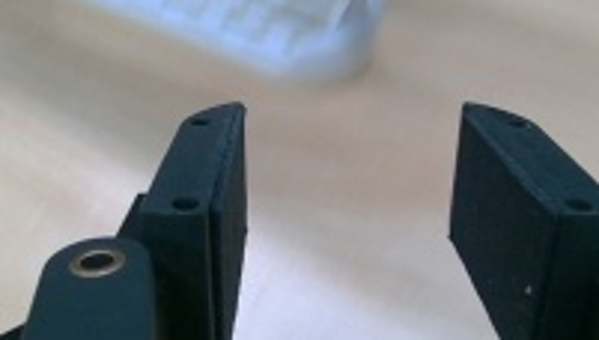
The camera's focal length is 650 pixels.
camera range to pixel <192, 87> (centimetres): 26.2
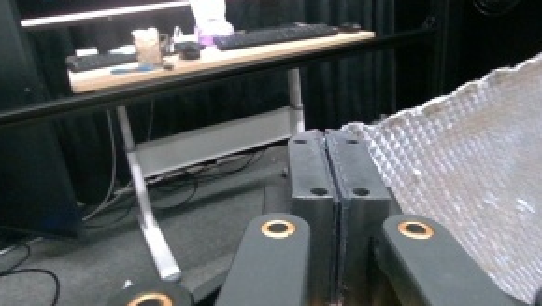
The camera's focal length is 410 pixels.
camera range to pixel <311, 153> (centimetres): 10.8
